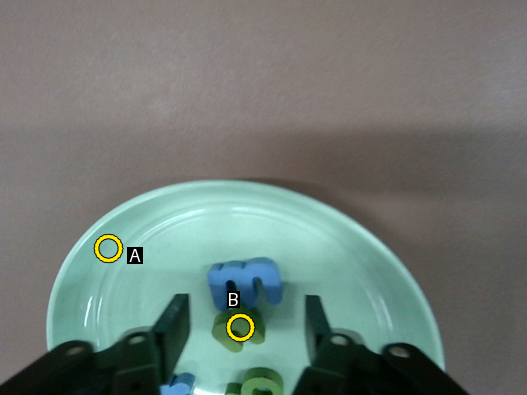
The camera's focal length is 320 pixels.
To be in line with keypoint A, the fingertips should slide 7 cm left.
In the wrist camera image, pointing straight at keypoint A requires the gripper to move up.
